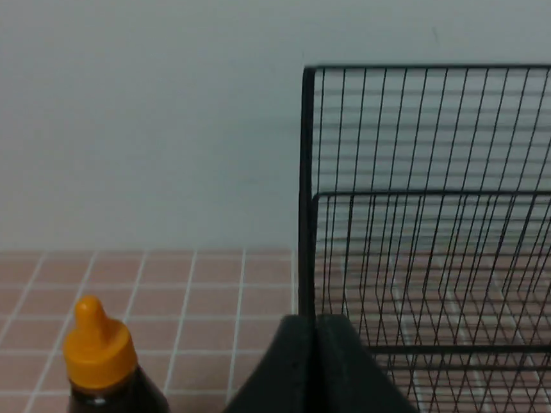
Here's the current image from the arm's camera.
Prompt: Find the real distance, not the image one, between the point at (x=530, y=312) and the point at (x=90, y=63). Give it in inches. Just the number.
Response: 17.3

Prompt: whats closer to the camera the point at (x=90, y=323) or the point at (x=98, y=169)
Response: point at (x=90, y=323)

Prompt: whats closer to the camera the point at (x=445, y=236) or the point at (x=90, y=63)
Response: point at (x=90, y=63)

Prompt: Along the viewing direction, how far away is the point at (x=530, y=312)? Give it in inches. Just the number.
Response: 20.7

Prompt: The point at (x=152, y=6) — depth? Give it in inches. Just the number.
Response: 17.3

Prompt: Can you measure the point at (x=445, y=236) to the point at (x=152, y=6)? Give it in inches. Just the number.
Response: 13.9

Prompt: Estimate the camera's range to the point at (x=290, y=289). Give it in inches. Just the number.
Response: 22.1

